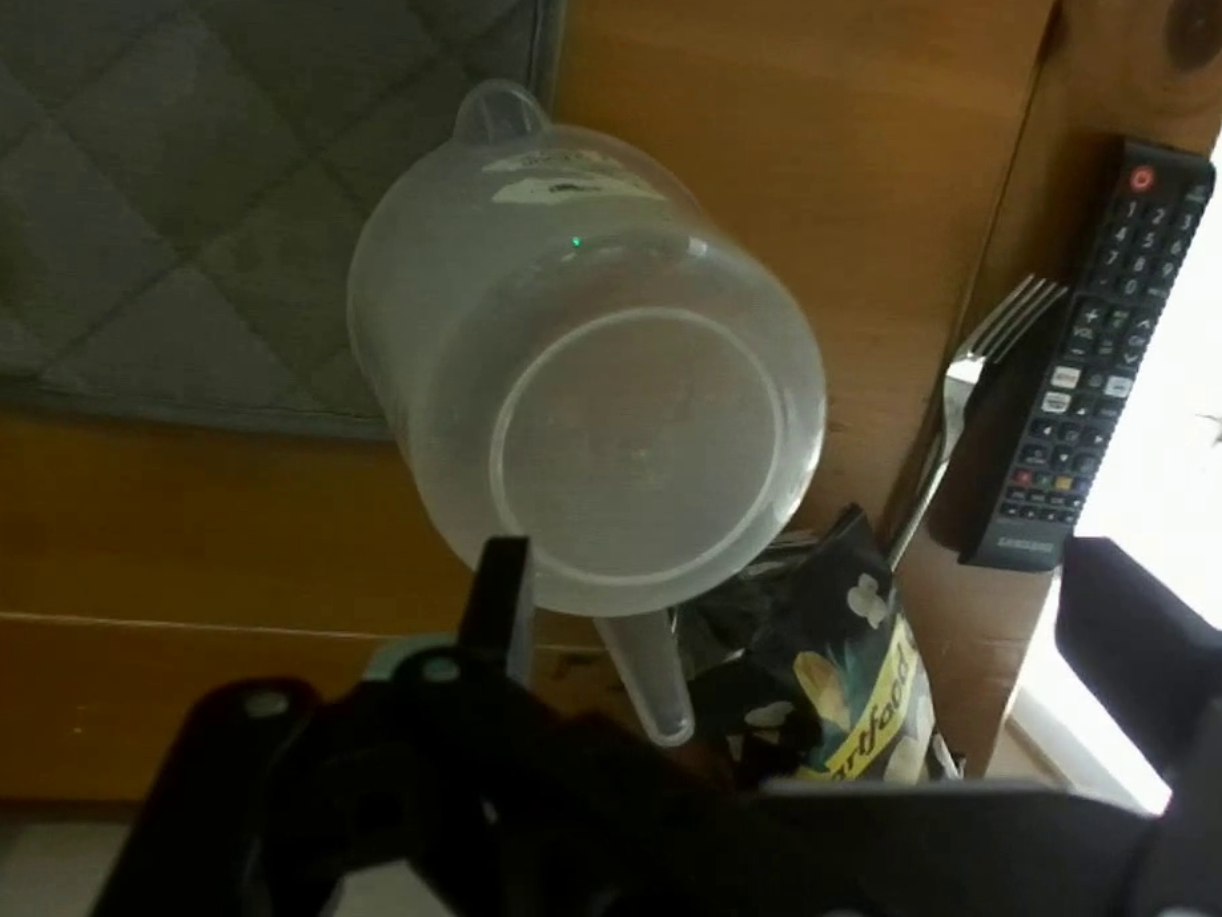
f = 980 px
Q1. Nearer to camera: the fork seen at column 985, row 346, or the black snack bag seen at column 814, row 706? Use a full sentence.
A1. Between the fork seen at column 985, row 346 and the black snack bag seen at column 814, row 706, the lens is nearest to the black snack bag.

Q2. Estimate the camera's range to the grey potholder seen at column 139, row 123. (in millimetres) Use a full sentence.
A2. The depth of the grey potholder seen at column 139, row 123 is 296 mm.

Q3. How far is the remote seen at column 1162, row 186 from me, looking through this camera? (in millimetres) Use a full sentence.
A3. The remote seen at column 1162, row 186 appears at a camera distance of 346 mm.

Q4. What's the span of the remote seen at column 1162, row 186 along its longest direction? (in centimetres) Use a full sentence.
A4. Along its longest axis, the remote seen at column 1162, row 186 measures 16.7 cm.

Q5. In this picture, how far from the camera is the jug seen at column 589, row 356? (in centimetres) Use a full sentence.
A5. Looking through the camera, the jug seen at column 589, row 356 is about 20.5 cm away.

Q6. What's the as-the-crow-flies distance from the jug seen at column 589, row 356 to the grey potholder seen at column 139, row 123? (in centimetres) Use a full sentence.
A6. Measured point to point, the jug seen at column 589, row 356 and the grey potholder seen at column 139, row 123 are 18.4 cm apart.

